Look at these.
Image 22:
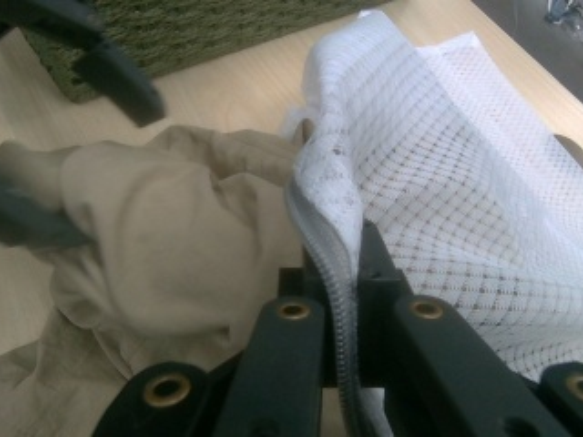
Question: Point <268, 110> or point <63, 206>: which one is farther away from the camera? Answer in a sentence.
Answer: My answer is point <268, 110>.

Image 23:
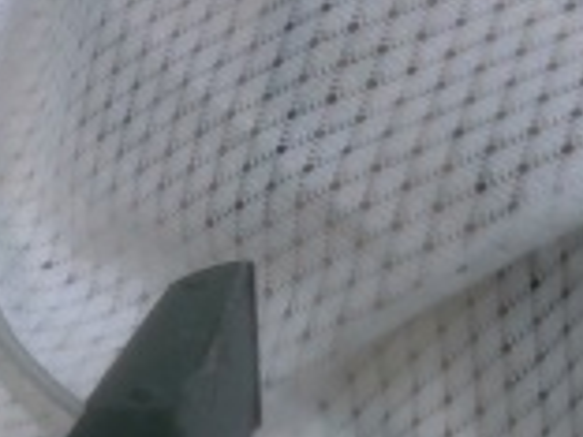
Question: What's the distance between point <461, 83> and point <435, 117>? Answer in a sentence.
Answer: They're about 0.6 cm apart.

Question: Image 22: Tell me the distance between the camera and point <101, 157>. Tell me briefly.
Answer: 19.5 cm.

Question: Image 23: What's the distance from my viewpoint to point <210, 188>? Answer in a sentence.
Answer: I'd estimate 14.2 cm.

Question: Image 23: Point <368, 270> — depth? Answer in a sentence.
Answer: That's 11.9 cm.

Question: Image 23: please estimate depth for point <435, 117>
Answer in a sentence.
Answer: The depth is 12.5 cm.

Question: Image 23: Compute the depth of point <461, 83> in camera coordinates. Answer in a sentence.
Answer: That's 12.3 cm.

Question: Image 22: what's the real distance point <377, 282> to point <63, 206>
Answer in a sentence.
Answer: I get 15.9 cm.

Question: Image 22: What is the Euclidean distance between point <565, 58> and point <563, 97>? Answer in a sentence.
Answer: I get 133.8 cm.

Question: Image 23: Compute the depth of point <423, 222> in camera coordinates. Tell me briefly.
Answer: Close to 12.4 cm.

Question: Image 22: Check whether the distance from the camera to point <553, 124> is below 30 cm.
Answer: no

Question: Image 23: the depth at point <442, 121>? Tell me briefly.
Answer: Around 12.4 cm.

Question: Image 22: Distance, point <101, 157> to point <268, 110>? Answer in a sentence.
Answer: It's about 15.2 cm.

